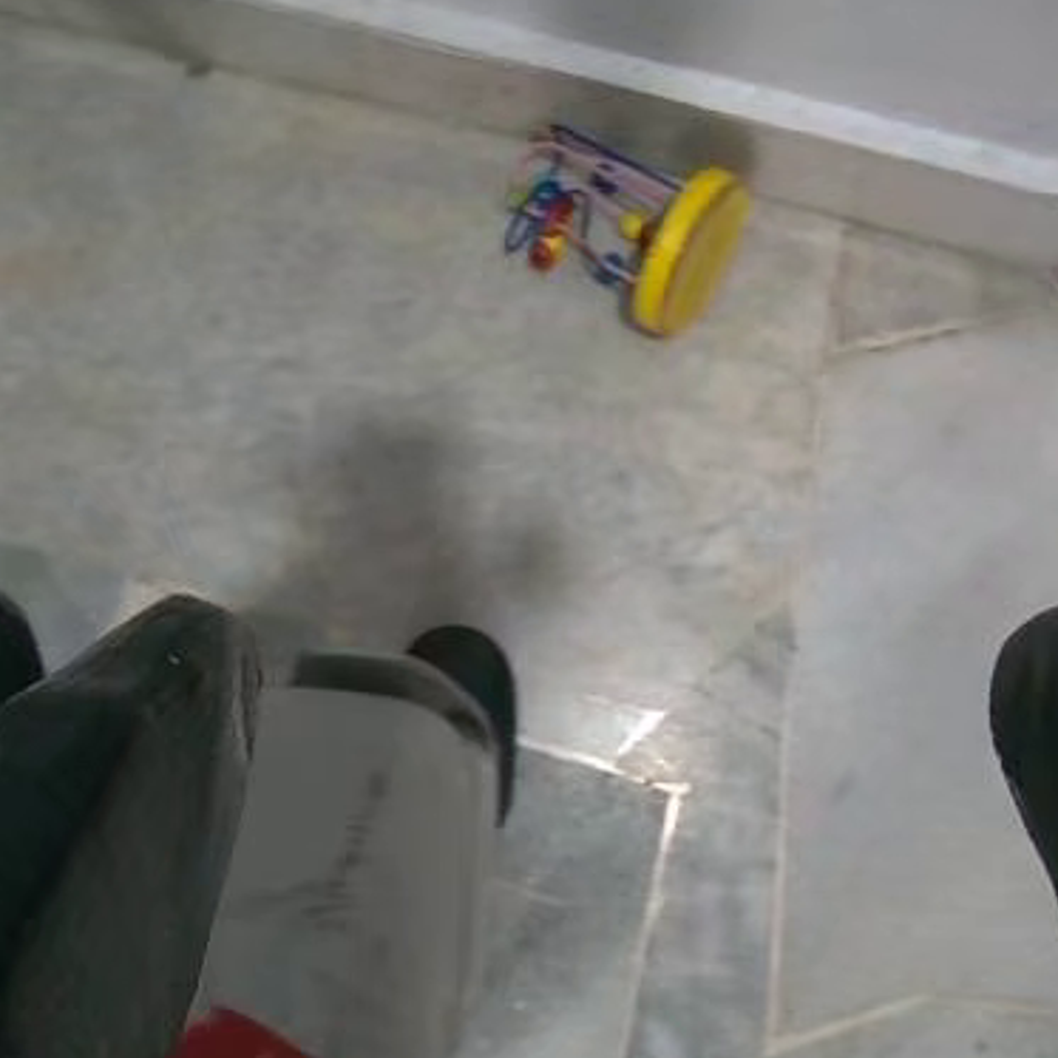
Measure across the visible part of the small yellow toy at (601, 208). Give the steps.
Actual size ≈ 12.6 cm
Opposite edges: (521, 168), (724, 269)
Size in pixels = √((724 - 521)² + (269 - 168)²) = 227 px
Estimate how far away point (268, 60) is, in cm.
62.3
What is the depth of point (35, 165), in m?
0.65
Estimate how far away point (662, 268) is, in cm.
55.8
